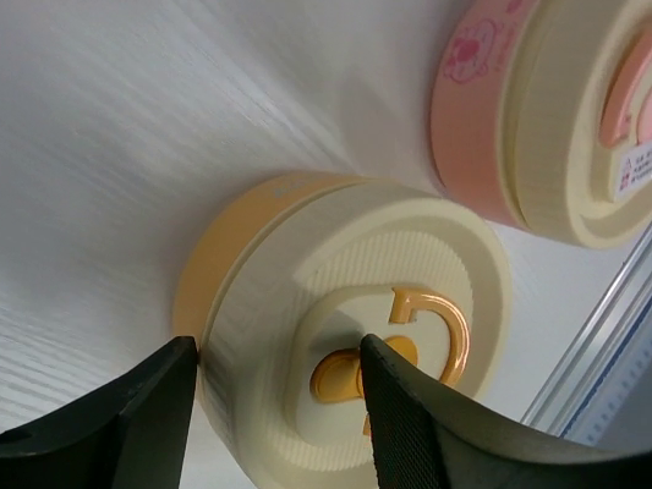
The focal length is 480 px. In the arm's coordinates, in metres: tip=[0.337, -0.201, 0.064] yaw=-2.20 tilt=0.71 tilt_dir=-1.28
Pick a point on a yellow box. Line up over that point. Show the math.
Yellow box: at (278, 287)
Where the gripper would land: (274, 348)
Error right in the picture ≈ -0.008 m
Error up in the picture ≈ 0.026 m
Picture right, in the arm's axes = (cos(yaw), sin(yaw)) = (cos(-2.20), sin(-2.20)) = (-0.589, -0.808)
Picture up, in the arm's axes = (-sin(yaw), cos(yaw)) = (0.808, -0.589)
Move = error right × picture right + error up × picture up = -0.008 × (-0.589, -0.808) + 0.026 × (0.808, -0.589) = (0.026, -0.009) m
New position = tip + move = (0.337, -0.201) + (0.026, -0.009) = (0.363, -0.210) m
Distance to move = √(0.026² + (-0.009)²) = 0.028 m
Lined up already (within 0.02 m)? 0.028 ≥ 0.02, so no
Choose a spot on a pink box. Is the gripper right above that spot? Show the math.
Pink box: at (510, 115)
Where the gripper would land: (274, 348)
Error right in the picture ≈ 0.102 m
Error up in the picture ≈ 0.069 m
Picture right, in the arm's axes = (cos(yaw), sin(yaw)) = (cos(-2.20), sin(-2.20)) = (-0.589, -0.808)
Picture up, in the arm's axes = (-sin(yaw), cos(yaw)) = (0.808, -0.589)
Move = error right × picture right + error up × picture up = 0.102 × (-0.589, -0.808) + 0.069 × (0.808, -0.589) = (-0.004, -0.123) m
New position = tip + move = (0.337, -0.201) + (-0.004, -0.123) = (0.333, -0.324) m
Distance to move = √((-0.004)² + (-0.123)²) = 0.123 m
Lined up (within 0.02 m)? 0.123 ≥ 0.02, so no
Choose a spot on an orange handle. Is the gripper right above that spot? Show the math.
Orange handle: at (460, 334)
Where the gripper would land: (274, 348)
Error right in the picture ≈ 0.065 m
Error up in the picture ≈ -0.004 m
Picture right, in the arm's axes = (cos(yaw), sin(yaw)) = (cos(-2.20), sin(-2.20)) = (-0.589, -0.808)
Picture up, in the arm's axes = (-sin(yaw), cos(yaw)) = (0.808, -0.589)
Move = error right × picture right + error up × picture up = 0.065 × (-0.589, -0.808) + (-0.004) × (0.808, -0.589) = (-0.042, -0.050) m
New position = tip + move = (0.337, -0.201) + (-0.042, -0.050) = (0.295, -0.251) m
Distance to move = √((-0.042)² + (-0.050)²) = 0.065 m
Lined up (within 0.02 m)? 0.065 ≥ 0.02, so no
